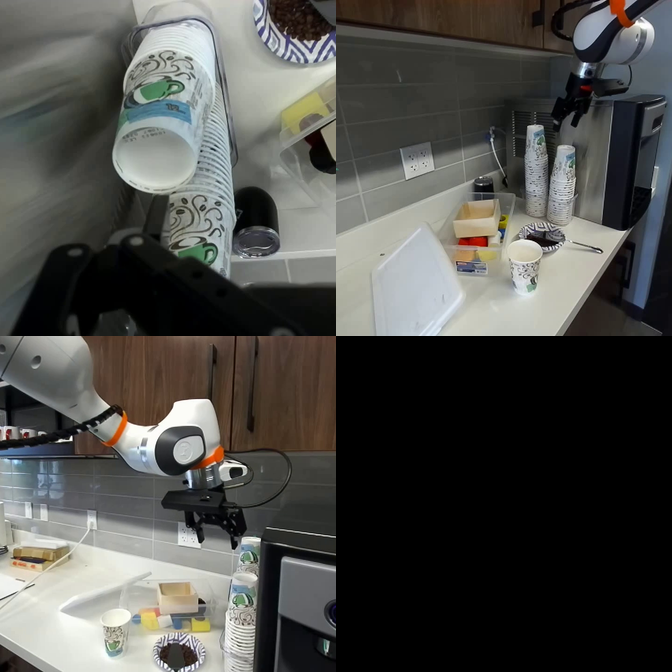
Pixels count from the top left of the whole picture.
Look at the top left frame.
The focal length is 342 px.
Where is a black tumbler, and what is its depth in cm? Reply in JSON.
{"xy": [256, 214], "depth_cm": 58.4}
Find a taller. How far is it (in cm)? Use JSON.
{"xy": [199, 221], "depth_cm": 30.3}
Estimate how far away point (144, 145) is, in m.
0.237
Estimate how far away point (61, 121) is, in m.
0.274
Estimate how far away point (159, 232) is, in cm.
12.6
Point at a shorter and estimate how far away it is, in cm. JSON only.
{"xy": [167, 109], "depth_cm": 24.0}
